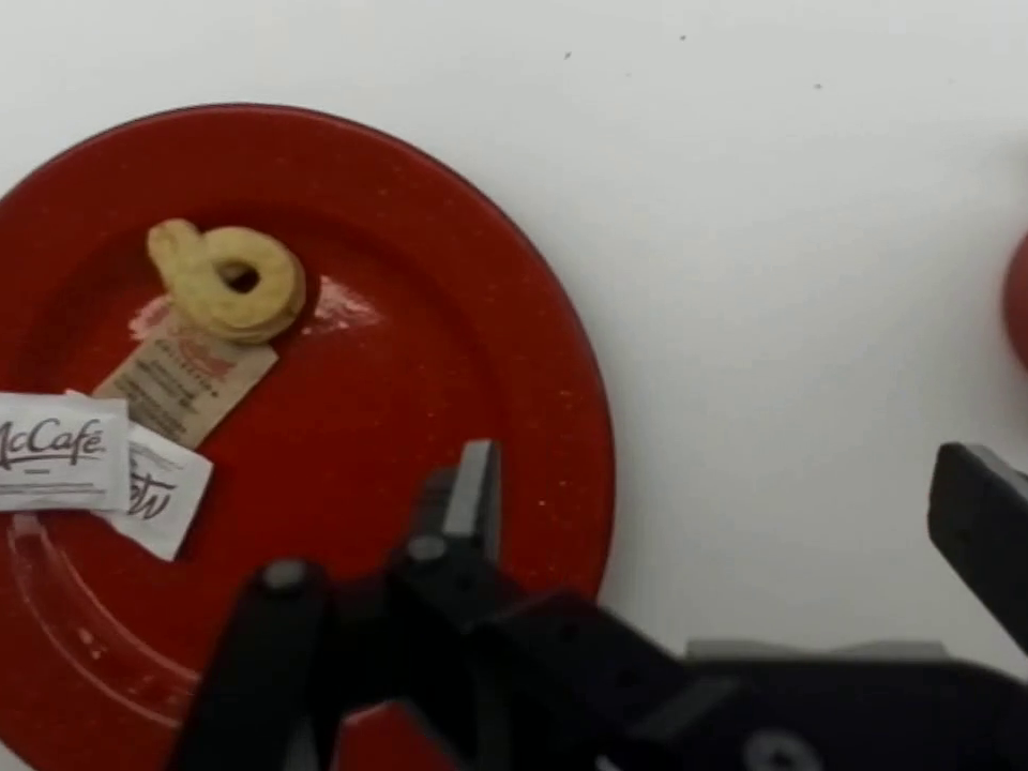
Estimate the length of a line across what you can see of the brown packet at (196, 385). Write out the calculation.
Actual span ~ 4.2 cm
Edge pixels: (146, 337), (226, 414)
Apparent span = sqrt((226 - 146)**2 + (414 - 337)**2) = 111 px
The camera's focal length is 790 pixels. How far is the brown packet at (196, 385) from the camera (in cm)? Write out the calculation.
Distance from the camera = focal length * actual span / apparent span = 790 * 4.2 / 111 = 29.9 cm
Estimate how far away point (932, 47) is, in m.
0.284
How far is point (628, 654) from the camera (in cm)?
8.9
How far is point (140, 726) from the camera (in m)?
0.289
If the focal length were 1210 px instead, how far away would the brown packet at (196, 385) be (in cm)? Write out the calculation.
Distance from the camera = focal length * actual span / apparent span = 1210 * 4.2 / 111 = 45.8 cm
